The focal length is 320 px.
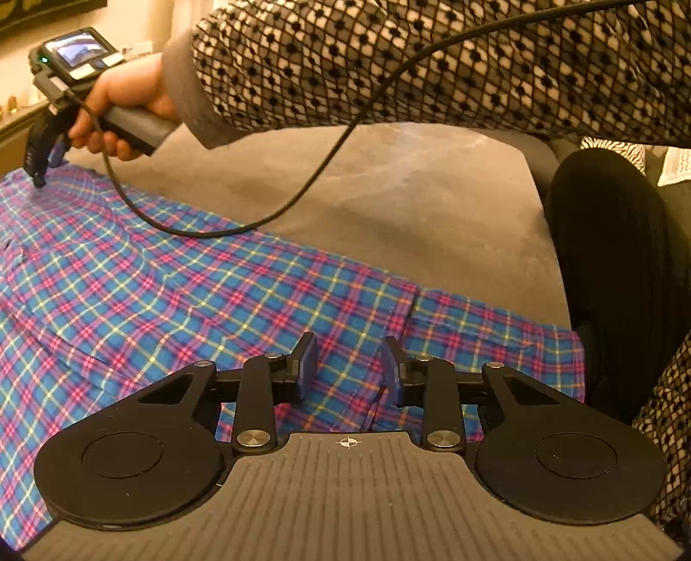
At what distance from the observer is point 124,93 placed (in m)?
0.173

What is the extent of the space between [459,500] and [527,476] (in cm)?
1.5

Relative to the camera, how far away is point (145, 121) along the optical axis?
0.194m

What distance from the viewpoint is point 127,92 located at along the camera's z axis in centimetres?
17.3

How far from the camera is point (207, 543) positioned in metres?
0.037

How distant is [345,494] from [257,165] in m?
0.314

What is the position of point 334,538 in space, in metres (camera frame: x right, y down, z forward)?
(-0.003, 0.043, 0.041)

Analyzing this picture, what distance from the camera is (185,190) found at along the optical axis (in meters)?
0.271

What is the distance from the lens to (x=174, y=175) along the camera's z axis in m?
0.285

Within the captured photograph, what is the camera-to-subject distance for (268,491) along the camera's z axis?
0.167 ft

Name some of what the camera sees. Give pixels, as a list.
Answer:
- black cable (302, 194)
- patterned sleeve (432, 65)

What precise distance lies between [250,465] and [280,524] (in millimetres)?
17

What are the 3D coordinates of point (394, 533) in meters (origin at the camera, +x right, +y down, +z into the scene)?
(0.007, 0.042, 0.042)

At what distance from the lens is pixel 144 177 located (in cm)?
28.1
